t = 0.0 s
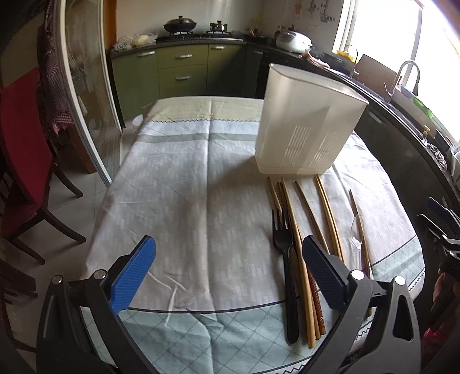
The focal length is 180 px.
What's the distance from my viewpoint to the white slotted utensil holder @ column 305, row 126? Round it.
about 8 in
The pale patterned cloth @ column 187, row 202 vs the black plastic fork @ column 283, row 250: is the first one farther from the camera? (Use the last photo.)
yep
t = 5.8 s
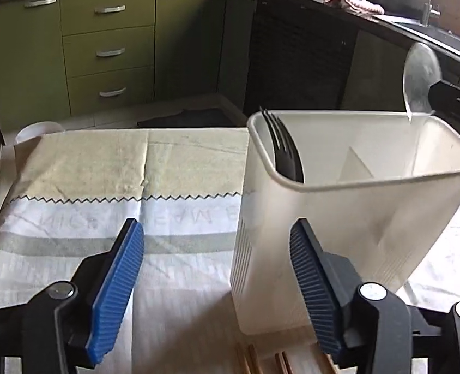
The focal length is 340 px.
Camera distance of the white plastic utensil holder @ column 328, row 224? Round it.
about 6 in
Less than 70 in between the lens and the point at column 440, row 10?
yep
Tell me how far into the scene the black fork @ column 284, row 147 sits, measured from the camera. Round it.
about 7 in
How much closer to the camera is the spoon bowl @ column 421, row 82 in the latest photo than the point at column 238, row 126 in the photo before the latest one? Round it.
7 in
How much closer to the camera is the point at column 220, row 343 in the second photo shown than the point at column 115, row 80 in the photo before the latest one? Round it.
33 in
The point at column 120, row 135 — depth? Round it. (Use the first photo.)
about 54 in
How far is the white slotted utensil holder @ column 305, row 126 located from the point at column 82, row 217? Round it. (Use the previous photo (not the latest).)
about 52 in
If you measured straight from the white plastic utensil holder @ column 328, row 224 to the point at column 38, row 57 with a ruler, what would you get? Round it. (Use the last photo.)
about 63 in
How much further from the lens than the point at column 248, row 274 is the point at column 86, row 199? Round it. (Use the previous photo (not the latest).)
about 32 in
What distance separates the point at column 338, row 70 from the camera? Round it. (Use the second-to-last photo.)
about 41 in
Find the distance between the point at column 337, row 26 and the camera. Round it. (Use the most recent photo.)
about 41 in
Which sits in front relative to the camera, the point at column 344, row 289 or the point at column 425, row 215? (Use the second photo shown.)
the point at column 344, row 289
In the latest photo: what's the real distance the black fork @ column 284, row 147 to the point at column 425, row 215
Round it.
about 4 in
